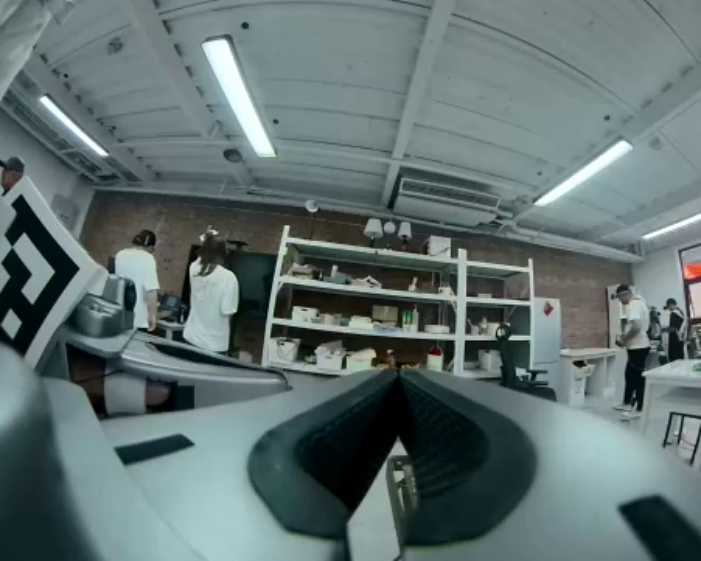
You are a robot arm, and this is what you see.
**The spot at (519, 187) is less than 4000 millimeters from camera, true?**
Yes.

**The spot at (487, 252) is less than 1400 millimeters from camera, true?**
No.

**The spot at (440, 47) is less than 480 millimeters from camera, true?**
No.

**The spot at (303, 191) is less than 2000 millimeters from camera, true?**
No.

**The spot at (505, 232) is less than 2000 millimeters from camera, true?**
No.

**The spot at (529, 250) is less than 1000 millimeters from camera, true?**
No.

